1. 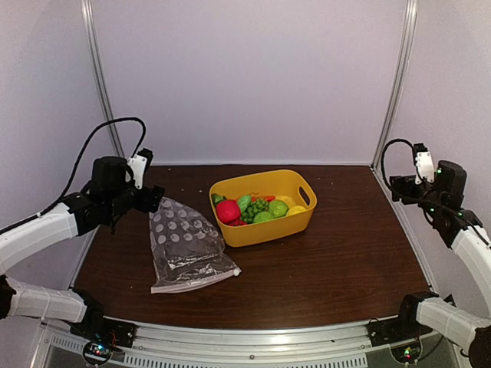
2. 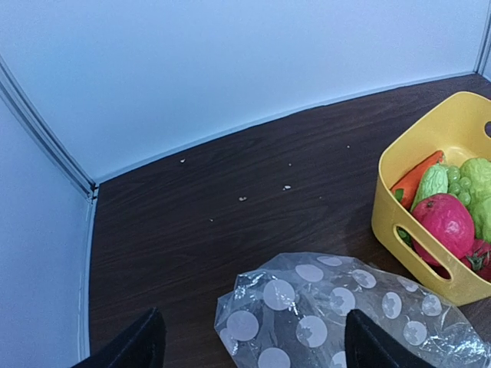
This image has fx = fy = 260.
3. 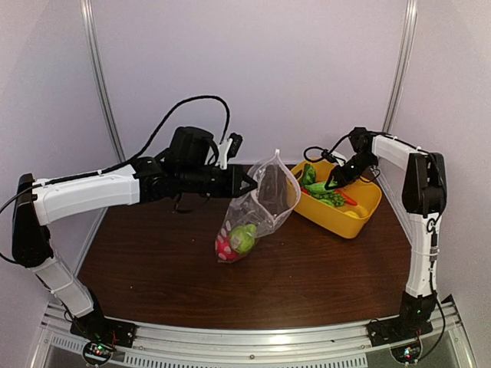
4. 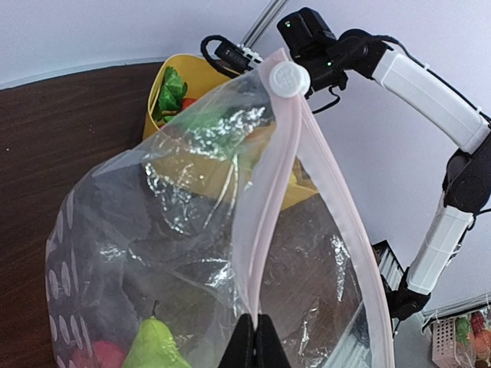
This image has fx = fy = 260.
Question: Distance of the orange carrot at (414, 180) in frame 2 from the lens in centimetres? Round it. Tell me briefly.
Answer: Approximately 31 cm.

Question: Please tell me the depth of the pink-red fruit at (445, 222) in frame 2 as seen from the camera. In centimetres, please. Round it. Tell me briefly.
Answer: Looks like 20 cm.

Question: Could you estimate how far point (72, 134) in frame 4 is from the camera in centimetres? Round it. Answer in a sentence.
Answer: I'd say 33 cm.

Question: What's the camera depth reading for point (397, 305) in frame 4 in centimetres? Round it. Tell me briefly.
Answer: 43 cm or so.

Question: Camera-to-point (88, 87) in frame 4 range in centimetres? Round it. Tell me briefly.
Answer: Around 38 cm.

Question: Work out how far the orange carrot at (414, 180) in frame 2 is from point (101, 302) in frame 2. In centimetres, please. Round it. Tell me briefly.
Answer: Straight line: 50 cm.

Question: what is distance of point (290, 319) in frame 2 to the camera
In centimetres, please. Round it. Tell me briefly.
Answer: Roughly 19 cm from the viewpoint.

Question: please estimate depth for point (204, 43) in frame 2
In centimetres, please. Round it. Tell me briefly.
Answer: About 39 cm.

